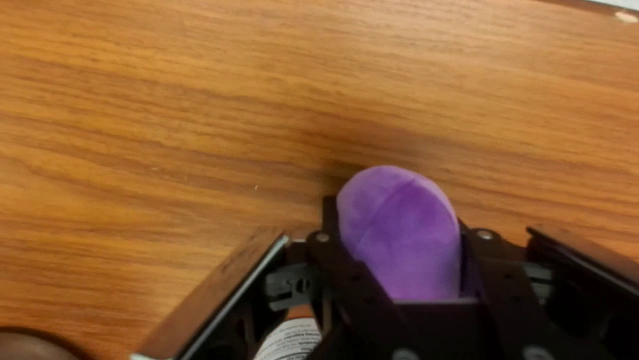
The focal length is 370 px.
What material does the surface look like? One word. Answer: Wood
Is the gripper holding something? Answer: Yes, it is.
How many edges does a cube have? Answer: A cube has 12 edges.
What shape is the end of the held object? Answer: The visible end of it is rounded.
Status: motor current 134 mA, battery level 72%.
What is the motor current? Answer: The motor current is 134 mA.
How much more depth does the surface at (x=295, y=149) have than the spot at (x=399, y=235) (m)? No need to be exact. Answer in a sentence. Answer: Subtracting the depth of the spot at (x=399, y=235) from that of the surface at (x=295, y=149) gives 0.05 m.
